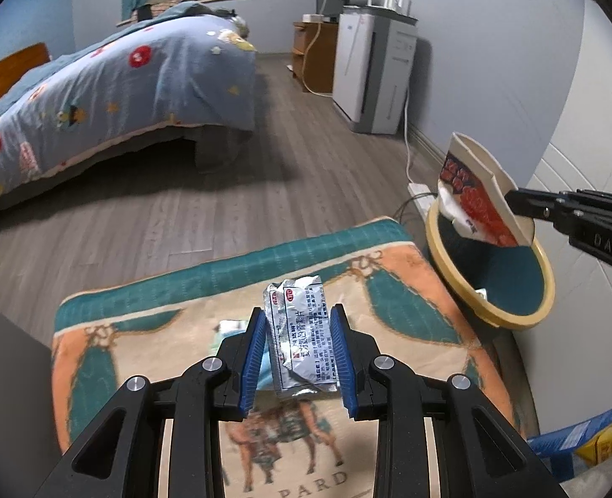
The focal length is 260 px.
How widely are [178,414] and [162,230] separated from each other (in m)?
0.699

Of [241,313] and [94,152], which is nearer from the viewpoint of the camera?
[241,313]

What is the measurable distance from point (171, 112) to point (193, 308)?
623 mm

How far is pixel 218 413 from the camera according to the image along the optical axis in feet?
0.195

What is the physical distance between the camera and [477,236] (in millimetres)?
184

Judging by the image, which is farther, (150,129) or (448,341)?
(150,129)

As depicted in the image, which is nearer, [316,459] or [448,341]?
[316,459]

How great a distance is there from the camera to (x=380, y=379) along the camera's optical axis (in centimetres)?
6.9

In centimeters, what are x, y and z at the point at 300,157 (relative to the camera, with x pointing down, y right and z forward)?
(-33.5, -2.1, 90.7)

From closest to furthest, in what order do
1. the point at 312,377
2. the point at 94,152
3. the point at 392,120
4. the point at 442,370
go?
1. the point at 312,377
2. the point at 442,370
3. the point at 94,152
4. the point at 392,120

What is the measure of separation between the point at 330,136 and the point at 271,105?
49.3cm

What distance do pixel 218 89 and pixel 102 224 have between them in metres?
0.551

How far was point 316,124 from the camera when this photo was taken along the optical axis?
1117 mm

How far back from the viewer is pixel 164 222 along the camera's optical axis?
2.168 feet

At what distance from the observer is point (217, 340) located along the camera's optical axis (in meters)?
0.231

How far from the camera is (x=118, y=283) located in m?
0.521

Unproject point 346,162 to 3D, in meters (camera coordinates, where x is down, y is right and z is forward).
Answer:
(-0.313, 0.150, 0.903)

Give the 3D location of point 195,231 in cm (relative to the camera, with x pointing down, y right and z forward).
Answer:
(-4.6, -29.4, 64.6)

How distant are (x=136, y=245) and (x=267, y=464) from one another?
2.100 feet

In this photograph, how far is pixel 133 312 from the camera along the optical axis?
0.784 ft

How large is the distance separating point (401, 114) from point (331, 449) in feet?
4.085

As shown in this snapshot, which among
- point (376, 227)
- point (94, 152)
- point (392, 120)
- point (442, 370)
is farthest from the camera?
point (392, 120)

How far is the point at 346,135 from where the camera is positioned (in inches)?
41.57
